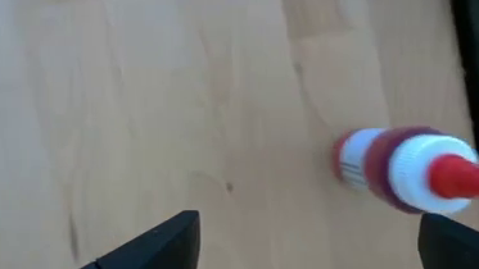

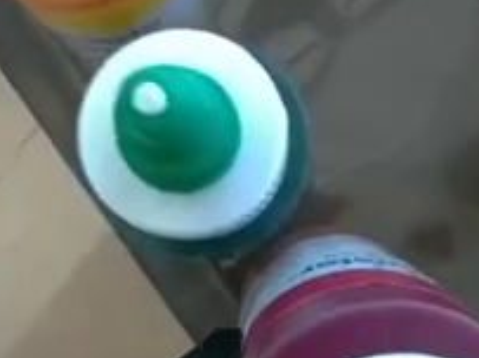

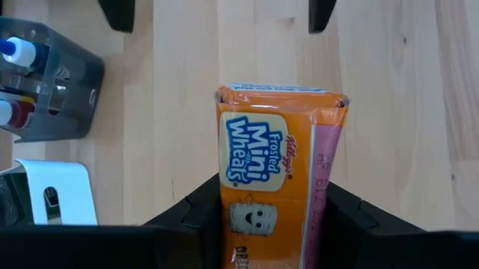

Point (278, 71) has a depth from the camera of 28.3 centimetres.
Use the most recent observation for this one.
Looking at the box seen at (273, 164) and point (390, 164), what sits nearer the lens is the box seen at (273, 164).
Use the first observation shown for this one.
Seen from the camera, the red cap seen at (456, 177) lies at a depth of 12.4 centimetres.
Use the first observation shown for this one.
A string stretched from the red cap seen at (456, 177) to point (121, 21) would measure 18.2 centimetres.
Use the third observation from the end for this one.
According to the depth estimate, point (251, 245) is 23.0 centimetres from the camera.
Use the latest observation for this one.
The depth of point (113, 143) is 33.4 centimetres.
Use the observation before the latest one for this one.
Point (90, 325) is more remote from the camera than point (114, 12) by 6.6 centimetres.
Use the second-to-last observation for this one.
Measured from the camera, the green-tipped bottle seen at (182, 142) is 9.0 centimetres away.
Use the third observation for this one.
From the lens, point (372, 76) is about 25.7 centimetres away.
